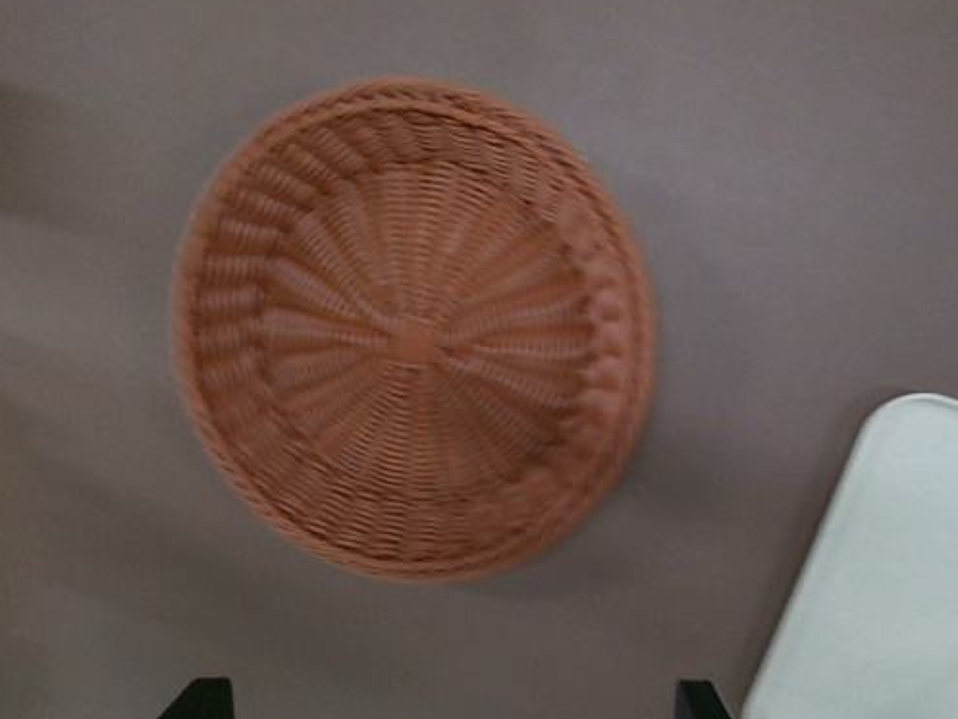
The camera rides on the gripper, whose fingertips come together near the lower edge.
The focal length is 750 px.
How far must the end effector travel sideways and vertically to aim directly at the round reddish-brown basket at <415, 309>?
Roughly 49 millimeters to the left and 88 millimeters up.
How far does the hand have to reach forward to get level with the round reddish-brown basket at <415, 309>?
About 327 millimeters, forward only.
